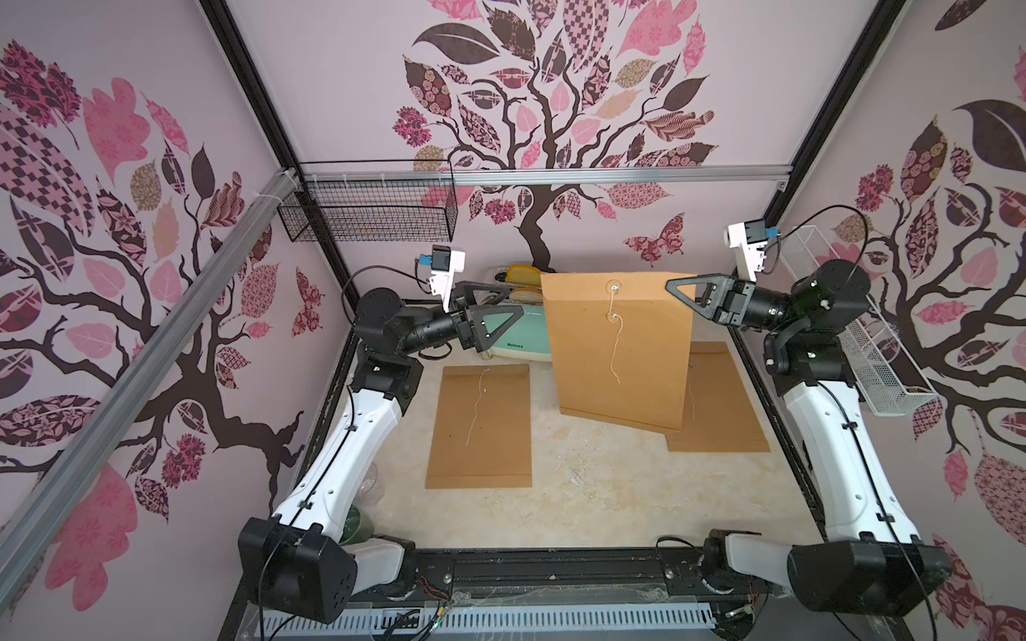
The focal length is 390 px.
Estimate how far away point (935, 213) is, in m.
0.637
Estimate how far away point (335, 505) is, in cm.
42.7
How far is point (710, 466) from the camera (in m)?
0.900
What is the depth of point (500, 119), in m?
0.860
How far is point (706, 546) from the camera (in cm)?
69.1
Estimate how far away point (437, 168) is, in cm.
94.3
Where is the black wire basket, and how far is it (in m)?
(414, 199), 0.951 m
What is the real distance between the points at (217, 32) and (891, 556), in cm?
126.9
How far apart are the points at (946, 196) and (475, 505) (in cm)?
100.6
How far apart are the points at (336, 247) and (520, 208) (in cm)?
53.4
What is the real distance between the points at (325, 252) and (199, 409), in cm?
53.9
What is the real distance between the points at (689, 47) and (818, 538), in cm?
103.0
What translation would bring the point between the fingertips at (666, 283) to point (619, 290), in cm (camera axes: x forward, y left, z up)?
2.3, 6.3, -0.7
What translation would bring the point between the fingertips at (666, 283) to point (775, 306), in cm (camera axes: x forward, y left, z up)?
-4.8, -13.1, -3.7
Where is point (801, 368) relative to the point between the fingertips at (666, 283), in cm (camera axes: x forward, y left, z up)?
-8.6, -14.0, -11.8
